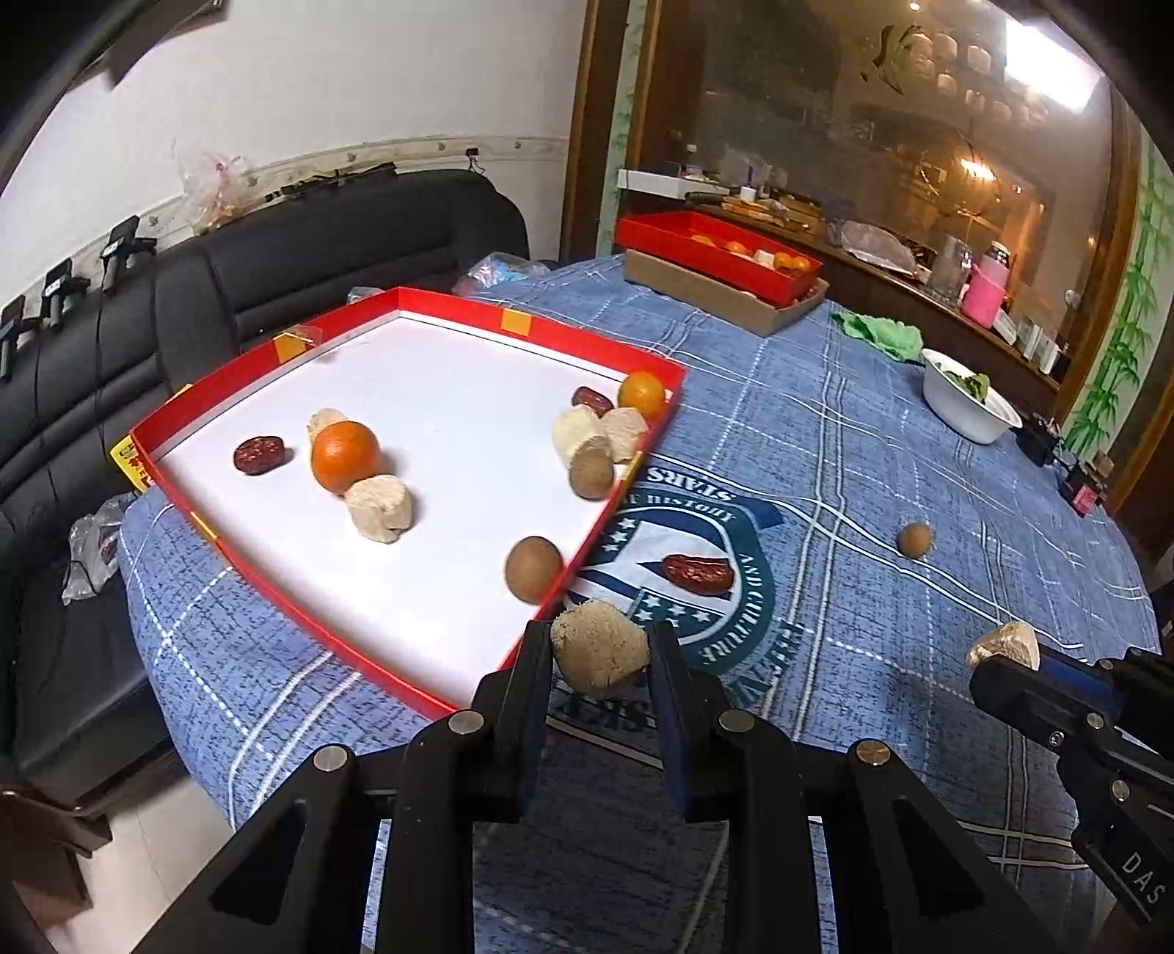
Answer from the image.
Input: Which side is the orange at (345, 454) on compared to the rough beige chunk at (600, 654) in the image, right or left?
Output: left
Input: Image-space vertical direction needed to move the orange at (345, 454) onto the rough beige chunk at (600, 654): up or down?
Output: down
Input: From this view, does the brown round fruit at (534, 569) appear narrower than 0.4 in? Return a boolean.
Output: false
Input: To get the rough beige chunk at (600, 654) over to the orange at (345, 454), would it have to move closer to the camera or farther from the camera?
Output: farther
Input: To get the red-walled tray at (412, 694) onto the dark red date at (259, 454), is the required image direction down or up?
Output: up
Input: To be at the rough beige chunk at (600, 654), must the loose red date at (698, 573) go farther from the camera or closer to it?
Output: closer
Input: So in this shot, is the brown round fruit at (534, 569) right or left of the orange at (345, 454)?
Output: right
Input: Relative to the dark red date at (259, 454), is the rough beige chunk at (600, 654) farther from or closer to the camera?
Output: closer
